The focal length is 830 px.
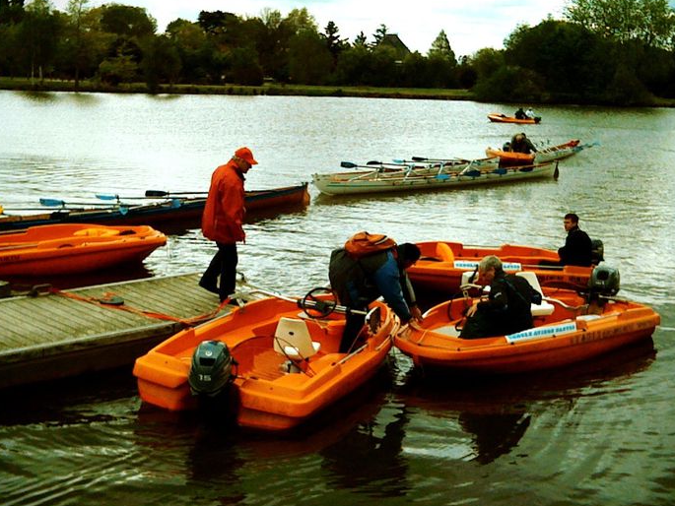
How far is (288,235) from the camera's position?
753 inches

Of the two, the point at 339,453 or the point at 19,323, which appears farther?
the point at 19,323

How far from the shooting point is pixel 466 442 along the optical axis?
845 cm

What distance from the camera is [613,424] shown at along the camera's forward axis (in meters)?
9.11

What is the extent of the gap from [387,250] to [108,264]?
673 cm

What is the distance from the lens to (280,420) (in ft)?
25.7

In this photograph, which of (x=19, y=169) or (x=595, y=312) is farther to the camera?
(x=19, y=169)

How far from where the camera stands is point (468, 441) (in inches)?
334

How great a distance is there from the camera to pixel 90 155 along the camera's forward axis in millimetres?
35835

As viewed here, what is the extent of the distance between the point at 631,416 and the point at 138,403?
216 inches

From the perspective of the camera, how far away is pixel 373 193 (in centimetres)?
2622

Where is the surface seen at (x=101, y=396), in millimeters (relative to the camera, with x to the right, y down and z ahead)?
(-2567, 1556, 8972)

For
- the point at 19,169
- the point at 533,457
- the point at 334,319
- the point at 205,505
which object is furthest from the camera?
the point at 19,169

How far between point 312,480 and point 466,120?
64.0 meters

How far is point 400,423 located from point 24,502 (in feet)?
12.6

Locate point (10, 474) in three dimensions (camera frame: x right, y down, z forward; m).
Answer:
(-2.84, 1.93, 7.17)

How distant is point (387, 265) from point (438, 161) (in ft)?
67.1

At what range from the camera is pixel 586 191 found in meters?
29.7

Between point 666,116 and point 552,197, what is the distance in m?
56.5

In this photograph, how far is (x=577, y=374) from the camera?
1050 cm

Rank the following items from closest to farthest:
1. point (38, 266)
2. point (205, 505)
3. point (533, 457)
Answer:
point (205, 505)
point (533, 457)
point (38, 266)

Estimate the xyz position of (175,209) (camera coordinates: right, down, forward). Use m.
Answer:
(-3.68, -1.00, 18.83)

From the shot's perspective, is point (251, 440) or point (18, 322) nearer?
point (251, 440)
